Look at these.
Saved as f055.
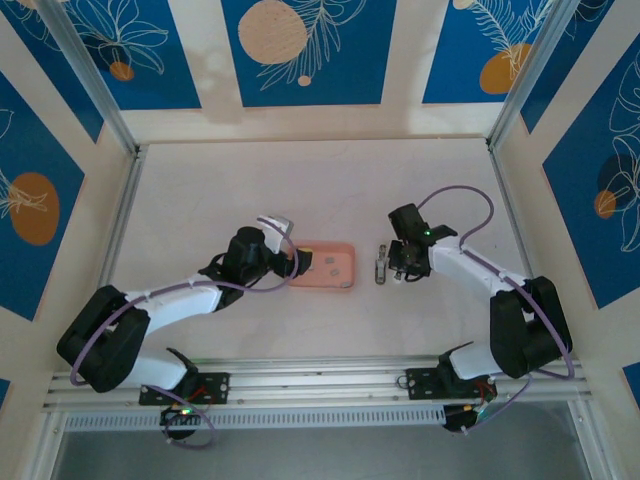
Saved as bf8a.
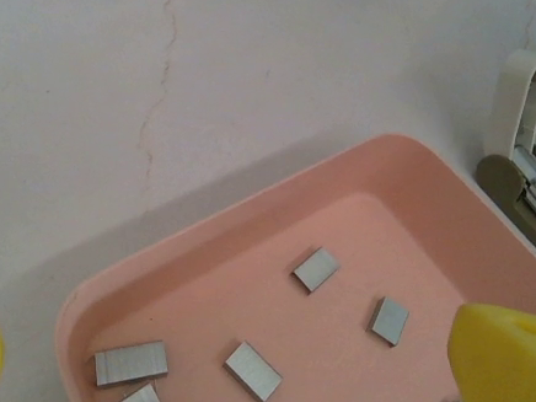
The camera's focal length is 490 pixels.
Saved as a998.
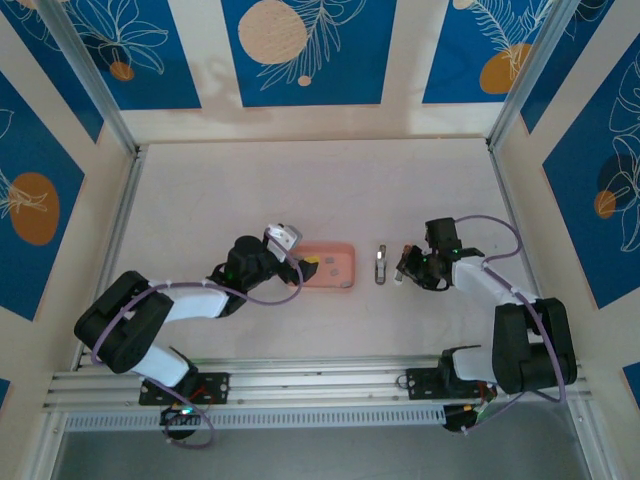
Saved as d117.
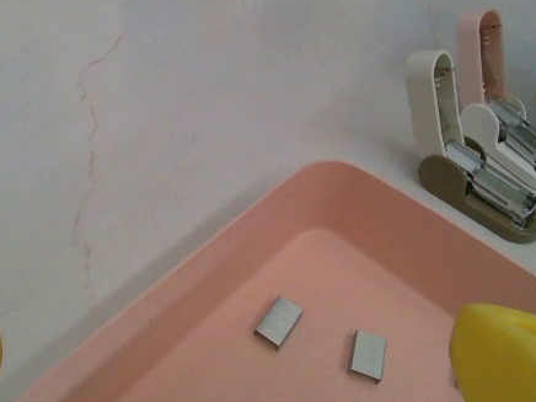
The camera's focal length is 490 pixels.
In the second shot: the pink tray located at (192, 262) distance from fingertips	106 millimetres
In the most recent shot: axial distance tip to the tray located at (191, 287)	79 millimetres
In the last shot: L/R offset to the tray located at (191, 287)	12 millimetres to the left
